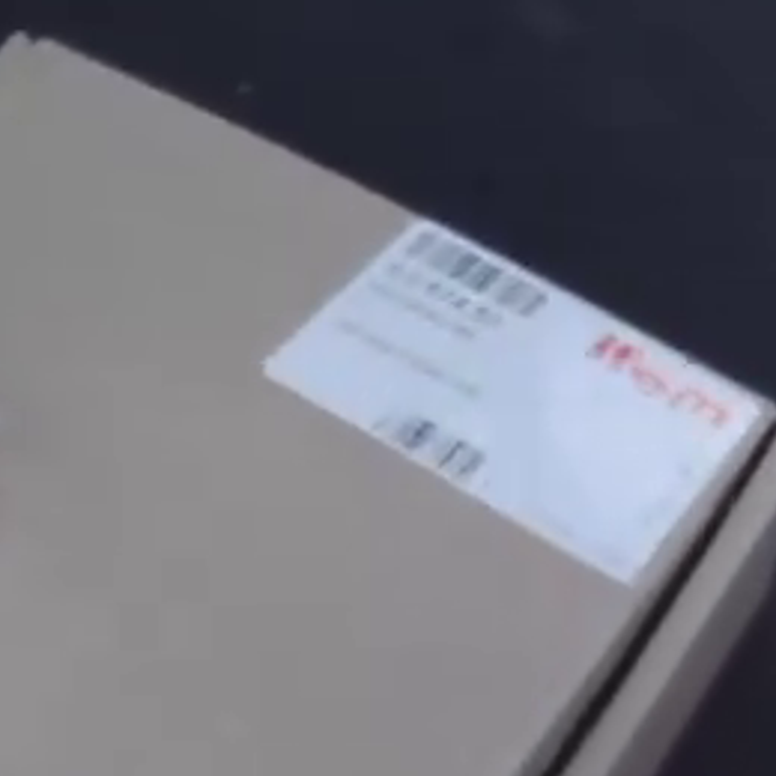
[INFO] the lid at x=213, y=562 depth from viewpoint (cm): 26.0
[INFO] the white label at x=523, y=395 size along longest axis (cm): 7.0
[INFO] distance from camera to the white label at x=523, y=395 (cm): 26.6
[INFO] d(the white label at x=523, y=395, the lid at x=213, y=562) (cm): 5.7
